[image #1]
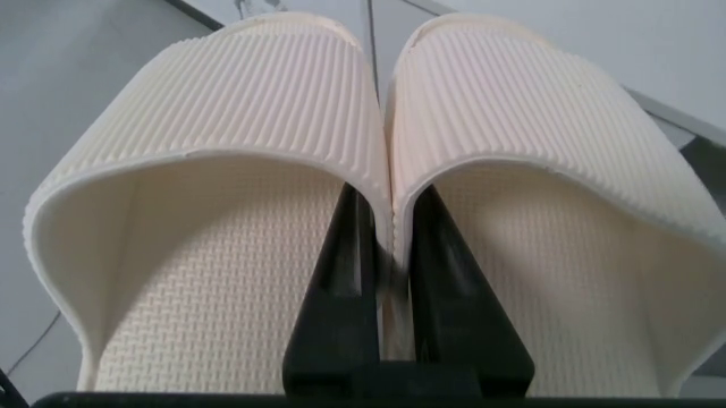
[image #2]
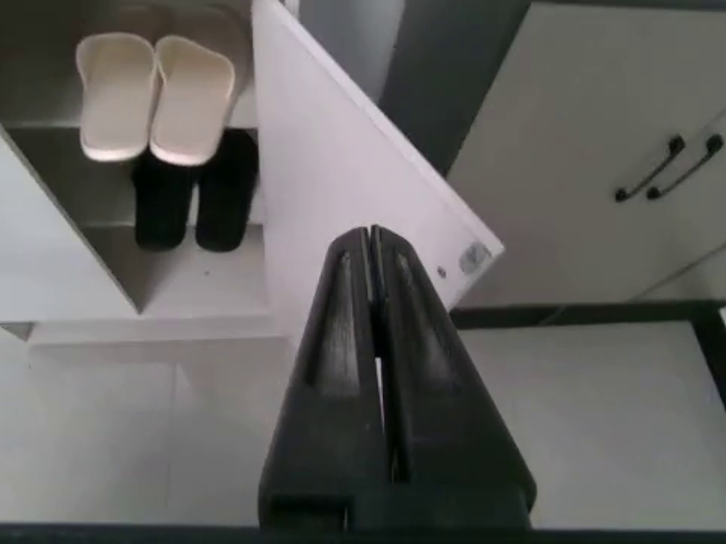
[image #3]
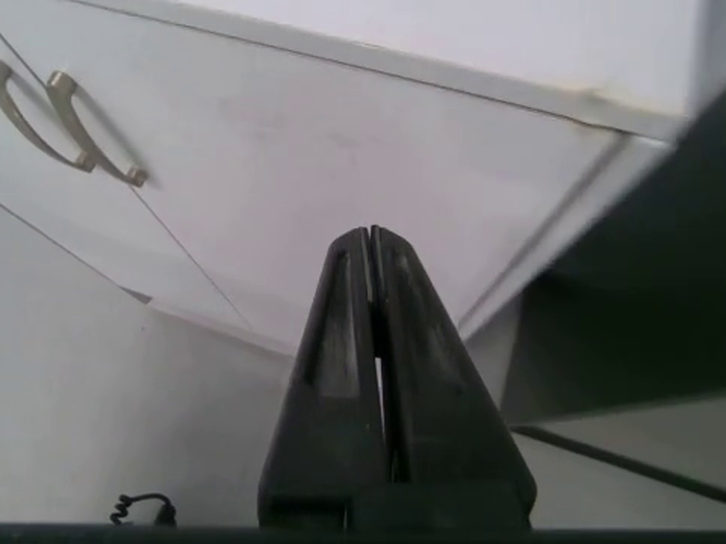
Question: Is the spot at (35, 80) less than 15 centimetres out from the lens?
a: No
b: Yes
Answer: a

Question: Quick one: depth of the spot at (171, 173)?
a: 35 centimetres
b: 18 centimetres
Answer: a

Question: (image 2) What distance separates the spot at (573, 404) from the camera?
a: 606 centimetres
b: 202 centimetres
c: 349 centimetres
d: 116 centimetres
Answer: d

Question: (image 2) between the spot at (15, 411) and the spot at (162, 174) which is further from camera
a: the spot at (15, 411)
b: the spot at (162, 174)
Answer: a

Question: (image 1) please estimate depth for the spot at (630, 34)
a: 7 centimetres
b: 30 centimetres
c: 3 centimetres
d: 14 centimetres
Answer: b

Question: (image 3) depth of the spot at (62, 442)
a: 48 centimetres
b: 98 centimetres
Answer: b

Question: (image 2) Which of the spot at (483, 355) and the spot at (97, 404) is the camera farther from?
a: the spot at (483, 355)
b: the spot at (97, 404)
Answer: a

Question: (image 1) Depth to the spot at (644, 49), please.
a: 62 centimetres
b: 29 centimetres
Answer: b

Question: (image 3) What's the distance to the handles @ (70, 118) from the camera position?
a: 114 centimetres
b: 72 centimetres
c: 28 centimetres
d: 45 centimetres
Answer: c

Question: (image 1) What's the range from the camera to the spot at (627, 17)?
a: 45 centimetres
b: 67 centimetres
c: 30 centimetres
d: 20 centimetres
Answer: c

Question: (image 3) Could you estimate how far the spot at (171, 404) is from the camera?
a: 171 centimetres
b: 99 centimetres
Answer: b

